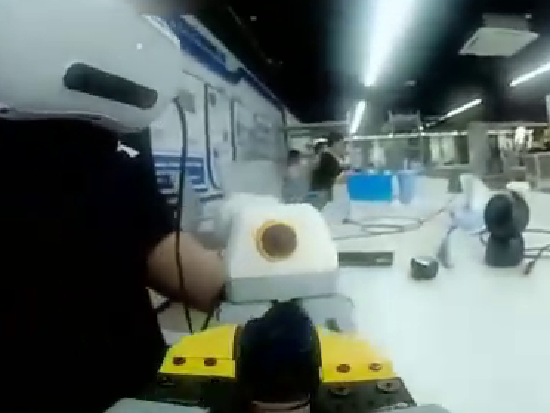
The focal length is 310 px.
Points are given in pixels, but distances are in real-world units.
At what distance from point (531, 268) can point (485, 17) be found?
139.51 inches

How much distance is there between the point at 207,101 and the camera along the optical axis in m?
2.916

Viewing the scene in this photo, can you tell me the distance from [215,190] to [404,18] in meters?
2.804

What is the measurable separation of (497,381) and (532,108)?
5.262 meters

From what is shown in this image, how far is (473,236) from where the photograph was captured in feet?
2.230

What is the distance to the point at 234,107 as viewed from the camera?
3535 millimetres

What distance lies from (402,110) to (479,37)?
229.8 cm

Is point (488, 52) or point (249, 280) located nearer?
point (249, 280)

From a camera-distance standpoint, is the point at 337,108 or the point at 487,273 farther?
the point at 337,108

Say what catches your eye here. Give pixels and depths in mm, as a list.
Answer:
- desk (512, 347): 236 mm
- dark cap (278, 351): 91 mm

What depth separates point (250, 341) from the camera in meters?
0.095

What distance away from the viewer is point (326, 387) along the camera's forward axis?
0.072m

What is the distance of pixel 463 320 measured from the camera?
323 mm

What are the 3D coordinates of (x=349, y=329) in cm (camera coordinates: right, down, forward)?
(4.4, 7.5, 17.6)

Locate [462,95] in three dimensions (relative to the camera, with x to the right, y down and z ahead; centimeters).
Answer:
(310.9, -180.1, 430.9)

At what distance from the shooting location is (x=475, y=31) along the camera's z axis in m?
2.654

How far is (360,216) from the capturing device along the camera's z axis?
3.567 ft
